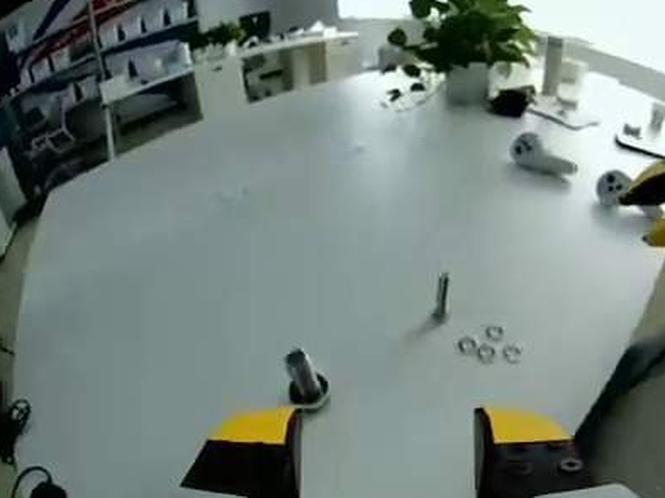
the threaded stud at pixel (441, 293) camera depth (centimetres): 32
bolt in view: yes
